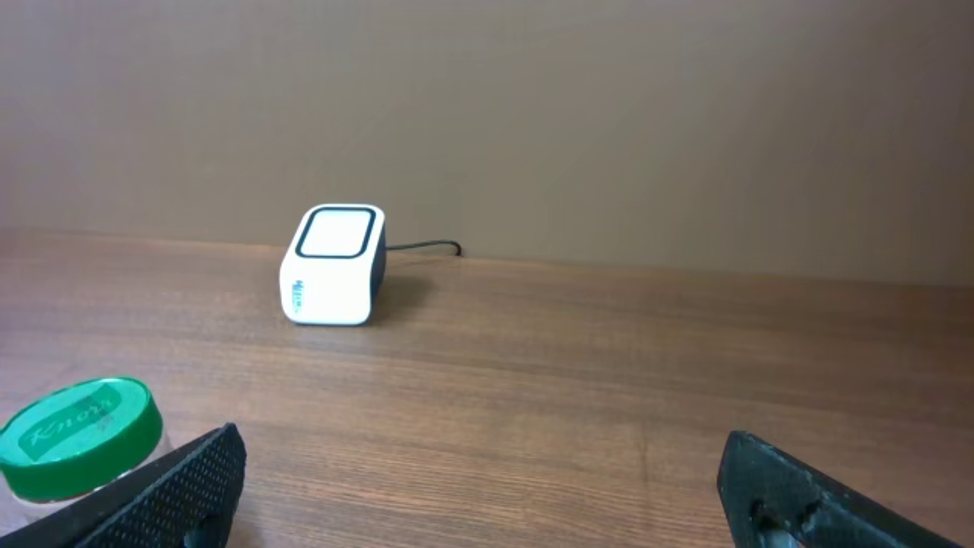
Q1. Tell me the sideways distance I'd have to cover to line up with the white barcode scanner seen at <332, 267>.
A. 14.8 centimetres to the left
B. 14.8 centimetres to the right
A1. A.

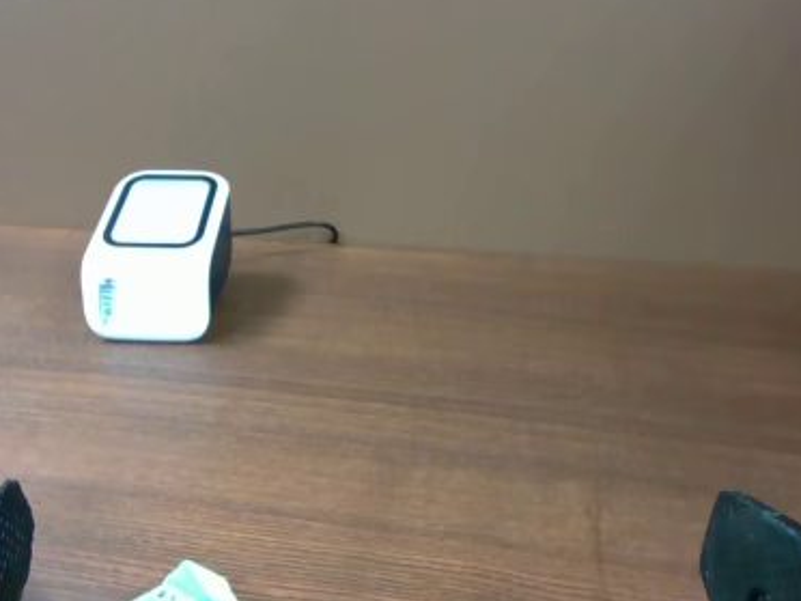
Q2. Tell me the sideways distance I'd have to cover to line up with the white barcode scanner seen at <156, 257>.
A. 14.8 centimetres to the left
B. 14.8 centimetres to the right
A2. A.

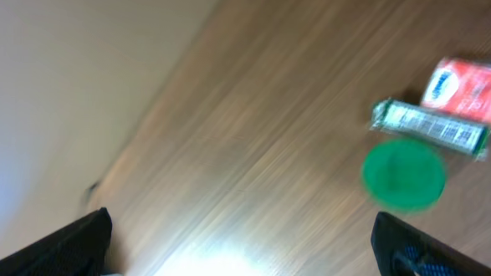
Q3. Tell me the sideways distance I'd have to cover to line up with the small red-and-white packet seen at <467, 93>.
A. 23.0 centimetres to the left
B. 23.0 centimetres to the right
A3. B.

